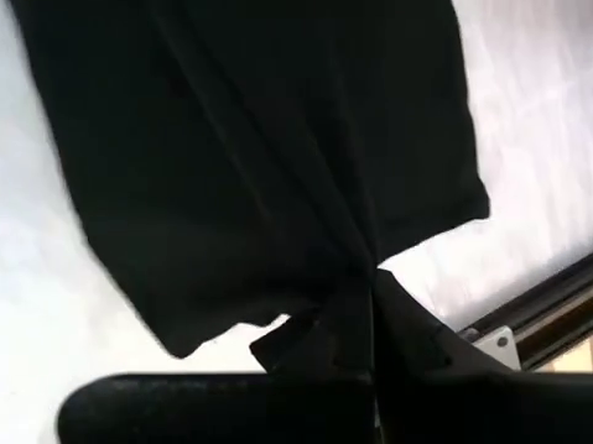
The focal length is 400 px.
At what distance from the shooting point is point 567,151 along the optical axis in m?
0.270

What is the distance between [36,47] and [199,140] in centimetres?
7.5

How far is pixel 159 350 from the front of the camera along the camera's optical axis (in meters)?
0.234

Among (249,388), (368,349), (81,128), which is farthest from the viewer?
(81,128)

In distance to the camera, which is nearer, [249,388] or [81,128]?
[249,388]

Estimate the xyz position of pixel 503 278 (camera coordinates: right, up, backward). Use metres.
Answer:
(0.158, -0.044, -0.295)

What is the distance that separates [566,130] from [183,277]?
26.7 cm

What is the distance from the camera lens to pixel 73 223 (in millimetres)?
203

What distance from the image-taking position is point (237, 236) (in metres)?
0.209

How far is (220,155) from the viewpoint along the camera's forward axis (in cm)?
19.7

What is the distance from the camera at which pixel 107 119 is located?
18.8 centimetres

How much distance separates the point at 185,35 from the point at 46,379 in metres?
0.202

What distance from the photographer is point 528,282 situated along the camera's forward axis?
30.1 centimetres

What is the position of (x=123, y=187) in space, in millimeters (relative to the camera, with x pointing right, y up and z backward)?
(-82, 16, -197)

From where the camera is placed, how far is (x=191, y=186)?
200 millimetres

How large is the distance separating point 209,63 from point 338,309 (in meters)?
0.144

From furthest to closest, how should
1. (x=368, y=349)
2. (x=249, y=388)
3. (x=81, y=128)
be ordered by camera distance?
1. (x=81, y=128)
2. (x=368, y=349)
3. (x=249, y=388)

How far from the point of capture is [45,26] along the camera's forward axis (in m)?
0.175

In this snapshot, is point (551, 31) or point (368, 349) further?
point (551, 31)

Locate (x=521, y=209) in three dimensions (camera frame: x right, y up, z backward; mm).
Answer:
(163, 9, -278)

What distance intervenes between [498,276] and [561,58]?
0.156 m

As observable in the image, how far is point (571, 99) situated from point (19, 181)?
0.326 meters
